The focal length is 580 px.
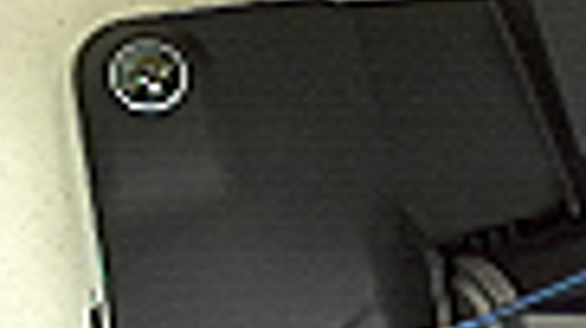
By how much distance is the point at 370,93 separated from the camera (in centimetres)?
47.6

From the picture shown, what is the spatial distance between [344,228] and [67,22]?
0.461 metres

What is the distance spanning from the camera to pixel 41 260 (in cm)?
69.1

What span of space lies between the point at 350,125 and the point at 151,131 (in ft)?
0.492

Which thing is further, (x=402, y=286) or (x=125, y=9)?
(x=125, y=9)

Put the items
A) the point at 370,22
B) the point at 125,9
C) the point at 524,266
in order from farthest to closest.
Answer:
the point at 125,9 → the point at 370,22 → the point at 524,266

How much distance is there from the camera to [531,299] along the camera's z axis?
0.356m

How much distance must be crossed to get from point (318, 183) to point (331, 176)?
0.037 ft

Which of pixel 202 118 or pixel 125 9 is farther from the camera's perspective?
pixel 125 9

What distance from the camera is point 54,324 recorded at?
685mm

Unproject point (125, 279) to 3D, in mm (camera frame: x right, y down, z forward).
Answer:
(-113, 79, 434)

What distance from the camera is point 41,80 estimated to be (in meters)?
0.714

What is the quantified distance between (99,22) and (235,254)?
0.418 m

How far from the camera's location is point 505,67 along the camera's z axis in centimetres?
55.6

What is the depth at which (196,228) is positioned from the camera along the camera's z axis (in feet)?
1.459

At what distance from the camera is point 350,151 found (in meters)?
0.464

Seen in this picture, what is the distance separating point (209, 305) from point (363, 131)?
6.83 inches

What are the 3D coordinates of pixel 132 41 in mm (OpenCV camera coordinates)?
(-116, -91, 449)

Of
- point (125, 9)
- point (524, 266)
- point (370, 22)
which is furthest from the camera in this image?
point (125, 9)

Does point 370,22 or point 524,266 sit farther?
point 370,22

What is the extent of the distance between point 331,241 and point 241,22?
18.8 centimetres

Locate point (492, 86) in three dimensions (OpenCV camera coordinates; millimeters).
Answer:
(194, -75, 546)

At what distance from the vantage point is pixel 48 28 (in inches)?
28.39
